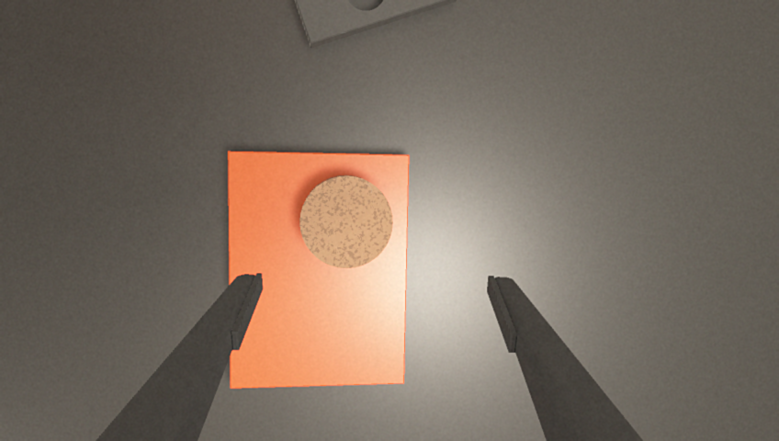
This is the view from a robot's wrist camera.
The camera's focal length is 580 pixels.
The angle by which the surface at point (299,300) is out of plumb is 90 degrees.
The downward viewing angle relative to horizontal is 81 degrees.
